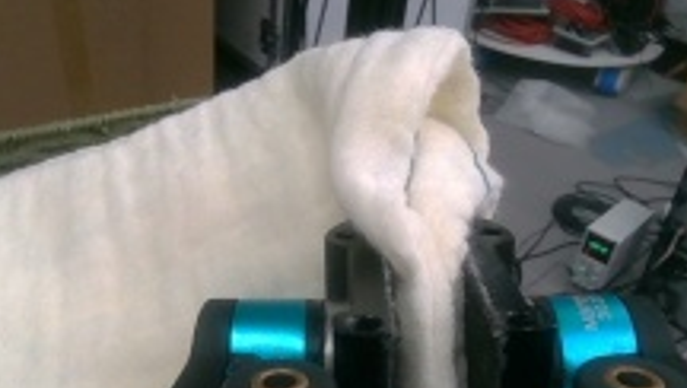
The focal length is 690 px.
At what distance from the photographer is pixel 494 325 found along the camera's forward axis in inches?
3.10

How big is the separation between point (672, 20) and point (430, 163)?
3195 mm

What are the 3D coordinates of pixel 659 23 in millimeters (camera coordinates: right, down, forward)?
(1296, -693, 2886)

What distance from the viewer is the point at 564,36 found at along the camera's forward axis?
2.631m

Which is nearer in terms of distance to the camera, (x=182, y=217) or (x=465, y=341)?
(x=465, y=341)

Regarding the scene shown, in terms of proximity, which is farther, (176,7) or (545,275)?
(176,7)

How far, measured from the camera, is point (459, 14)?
2275mm

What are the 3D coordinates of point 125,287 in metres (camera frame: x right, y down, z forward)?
(-0.047, 0.020, 0.147)

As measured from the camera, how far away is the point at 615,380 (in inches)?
2.71

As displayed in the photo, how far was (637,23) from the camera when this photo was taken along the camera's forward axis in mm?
2815

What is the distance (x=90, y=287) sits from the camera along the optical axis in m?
0.147

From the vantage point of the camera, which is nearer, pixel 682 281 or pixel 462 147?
pixel 462 147

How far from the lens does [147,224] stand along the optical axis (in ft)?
0.493

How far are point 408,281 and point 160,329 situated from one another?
7.4 centimetres

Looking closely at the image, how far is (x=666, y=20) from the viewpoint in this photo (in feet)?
9.514

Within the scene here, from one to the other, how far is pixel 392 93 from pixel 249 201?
0.158 feet

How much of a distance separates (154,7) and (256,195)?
69.72 inches
